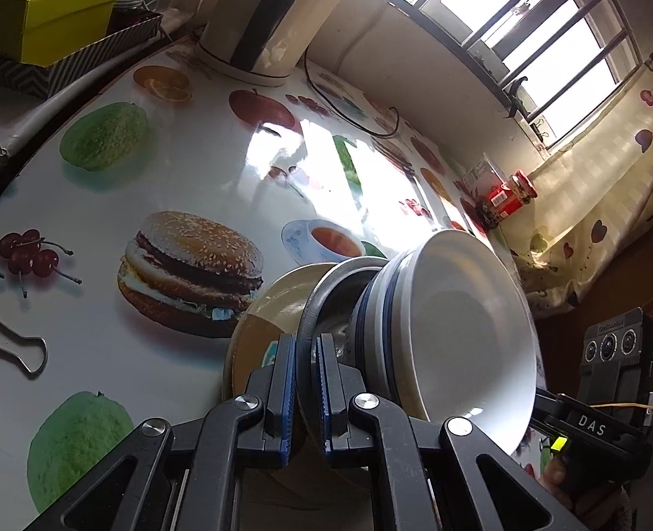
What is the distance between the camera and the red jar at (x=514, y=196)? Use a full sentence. The estimated depth of the red jar at (x=514, y=196) from the camera is 49.4 cm.
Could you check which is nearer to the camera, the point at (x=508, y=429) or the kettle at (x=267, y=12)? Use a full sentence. Comparing the point at (x=508, y=429) with the kettle at (x=267, y=12), the nearer to the camera is the point at (x=508, y=429).
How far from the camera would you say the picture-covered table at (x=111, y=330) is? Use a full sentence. The photo places the picture-covered table at (x=111, y=330) at a depth of 13.0 cm.
